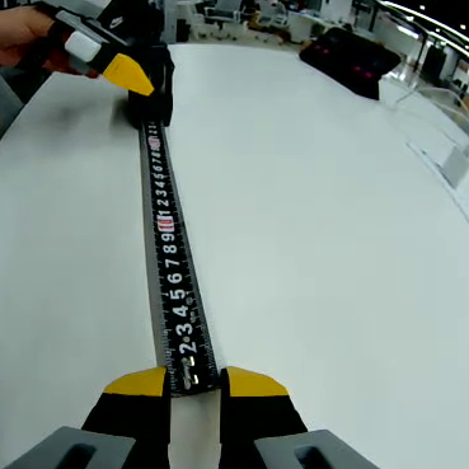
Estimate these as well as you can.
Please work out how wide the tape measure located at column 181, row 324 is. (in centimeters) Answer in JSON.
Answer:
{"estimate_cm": 2.5}
